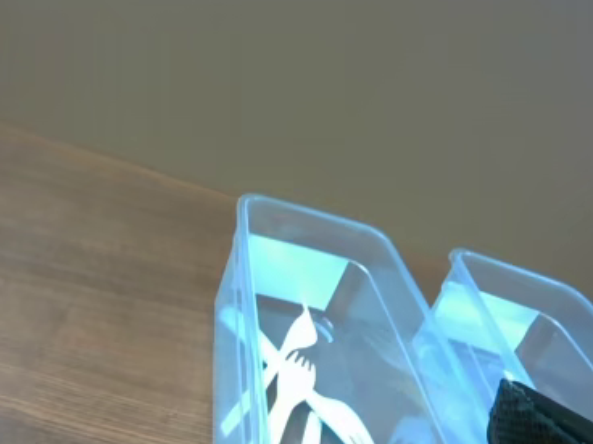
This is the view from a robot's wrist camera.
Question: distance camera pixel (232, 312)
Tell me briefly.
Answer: In camera coordinates, pixel (232, 312) has a depth of 39.6 cm.

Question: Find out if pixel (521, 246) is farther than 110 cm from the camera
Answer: No

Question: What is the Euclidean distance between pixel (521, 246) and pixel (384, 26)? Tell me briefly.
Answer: The actual distance between pixel (521, 246) and pixel (384, 26) is close to 34.1 cm.

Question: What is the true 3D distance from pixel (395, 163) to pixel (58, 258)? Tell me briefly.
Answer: distance from pixel (395, 163) to pixel (58, 258) is roughly 39.7 cm

